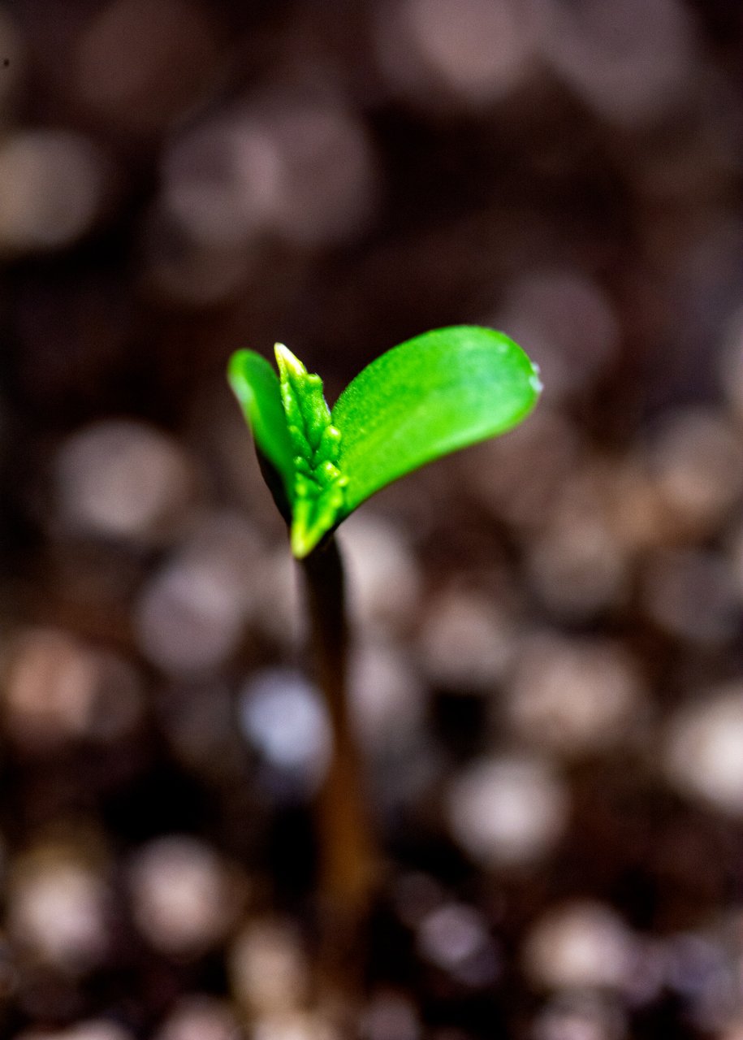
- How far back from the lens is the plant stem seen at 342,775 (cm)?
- Around 9 cm.
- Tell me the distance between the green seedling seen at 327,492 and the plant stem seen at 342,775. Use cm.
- Around 2 cm.
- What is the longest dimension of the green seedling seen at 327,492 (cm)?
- Around 3 cm.
